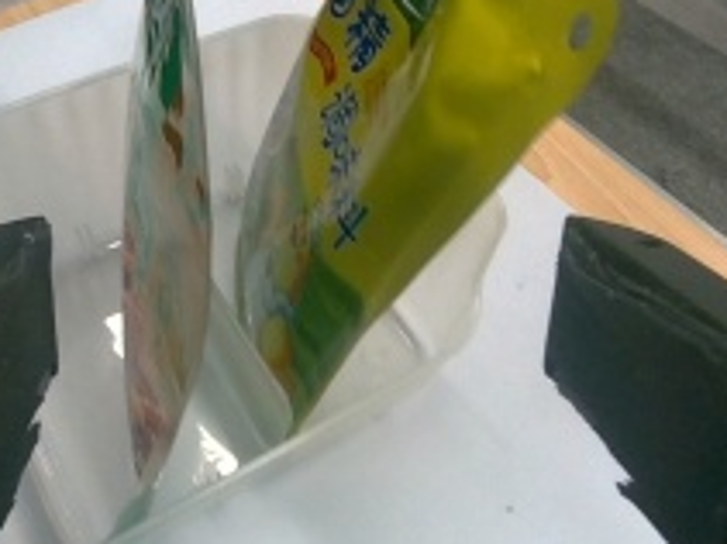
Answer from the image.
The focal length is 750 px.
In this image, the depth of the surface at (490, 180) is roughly 167 mm.
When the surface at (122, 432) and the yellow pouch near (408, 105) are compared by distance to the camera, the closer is the yellow pouch near (408, 105).
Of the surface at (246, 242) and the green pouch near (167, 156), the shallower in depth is the green pouch near (167, 156).
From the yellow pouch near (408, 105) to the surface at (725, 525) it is 127 mm.
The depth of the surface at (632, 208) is 418 mm.
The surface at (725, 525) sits 78 mm from the camera.
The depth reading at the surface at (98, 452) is 282 mm.
